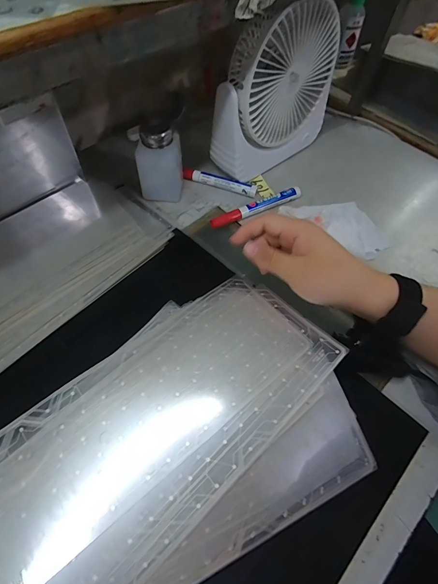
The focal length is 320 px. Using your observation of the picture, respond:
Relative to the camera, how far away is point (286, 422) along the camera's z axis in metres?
0.27

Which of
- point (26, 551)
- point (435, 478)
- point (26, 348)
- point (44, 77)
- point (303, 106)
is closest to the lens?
point (44, 77)

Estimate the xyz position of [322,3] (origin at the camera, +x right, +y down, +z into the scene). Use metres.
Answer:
(0.115, -0.321, 0.347)

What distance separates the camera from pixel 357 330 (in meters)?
0.31

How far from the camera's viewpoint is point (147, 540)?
0.747 feet

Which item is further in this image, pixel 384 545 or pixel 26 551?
pixel 384 545

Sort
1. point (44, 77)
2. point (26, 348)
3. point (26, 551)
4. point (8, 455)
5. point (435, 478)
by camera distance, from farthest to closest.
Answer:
point (26, 348) > point (435, 478) > point (8, 455) > point (26, 551) > point (44, 77)

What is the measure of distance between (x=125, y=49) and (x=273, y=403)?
297 mm

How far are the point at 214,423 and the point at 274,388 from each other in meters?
0.06

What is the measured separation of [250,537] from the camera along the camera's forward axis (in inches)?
9.56

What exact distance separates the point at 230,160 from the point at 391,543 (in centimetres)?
44.3

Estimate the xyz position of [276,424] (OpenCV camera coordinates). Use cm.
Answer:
(4.9, 11.2, 27.1)

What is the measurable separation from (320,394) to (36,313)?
0.984 feet

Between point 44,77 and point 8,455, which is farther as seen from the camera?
point 8,455

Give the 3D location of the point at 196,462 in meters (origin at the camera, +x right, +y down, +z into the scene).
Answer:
(-0.018, 0.135, 0.253)

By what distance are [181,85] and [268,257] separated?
19.43 inches

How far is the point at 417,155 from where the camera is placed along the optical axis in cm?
53.7

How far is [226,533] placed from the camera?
24.0 centimetres

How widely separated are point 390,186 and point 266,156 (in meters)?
0.20

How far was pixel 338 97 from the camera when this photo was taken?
0.62 m

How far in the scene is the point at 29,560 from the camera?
0.22 metres

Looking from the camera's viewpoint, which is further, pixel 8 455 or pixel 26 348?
pixel 26 348

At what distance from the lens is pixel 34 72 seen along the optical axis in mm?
189
